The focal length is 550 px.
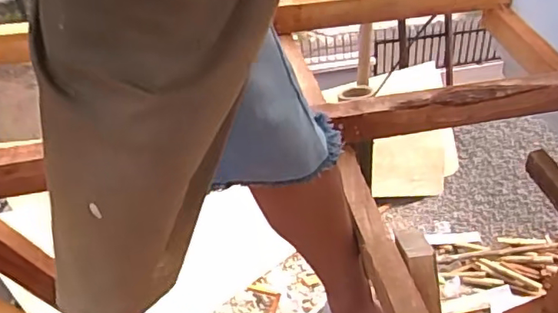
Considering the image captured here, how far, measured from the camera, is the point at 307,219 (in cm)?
66.2

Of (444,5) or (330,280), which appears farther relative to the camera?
(444,5)

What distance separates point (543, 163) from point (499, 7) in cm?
35.7

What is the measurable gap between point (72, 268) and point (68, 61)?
0.14 m

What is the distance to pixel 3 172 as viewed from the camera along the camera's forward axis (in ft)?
2.57

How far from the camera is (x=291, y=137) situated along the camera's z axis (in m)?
0.55

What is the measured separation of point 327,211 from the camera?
25.91 inches

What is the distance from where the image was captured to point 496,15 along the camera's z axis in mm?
1169

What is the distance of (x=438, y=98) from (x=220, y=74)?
554 mm

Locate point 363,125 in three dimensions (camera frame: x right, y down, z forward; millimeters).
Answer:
(128, -45, 809)

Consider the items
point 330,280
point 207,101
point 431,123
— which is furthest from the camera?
point 431,123

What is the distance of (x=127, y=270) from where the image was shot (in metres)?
0.37

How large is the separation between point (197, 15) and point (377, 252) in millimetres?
439

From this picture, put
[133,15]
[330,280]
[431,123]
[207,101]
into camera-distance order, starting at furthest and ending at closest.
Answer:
1. [431,123]
2. [330,280]
3. [207,101]
4. [133,15]

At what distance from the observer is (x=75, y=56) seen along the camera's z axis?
0.30 m

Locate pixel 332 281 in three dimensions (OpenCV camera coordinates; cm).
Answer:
(7.6, 17.5, 74.9)

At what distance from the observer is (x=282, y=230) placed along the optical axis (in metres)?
0.67

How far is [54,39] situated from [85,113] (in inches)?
1.49

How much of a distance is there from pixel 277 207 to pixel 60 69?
1.252ft

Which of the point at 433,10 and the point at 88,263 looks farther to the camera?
the point at 433,10

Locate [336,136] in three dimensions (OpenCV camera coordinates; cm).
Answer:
(6.8, -2.1, 62.5)

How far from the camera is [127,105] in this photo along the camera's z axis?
31.0 cm

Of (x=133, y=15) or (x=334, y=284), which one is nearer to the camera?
(x=133, y=15)
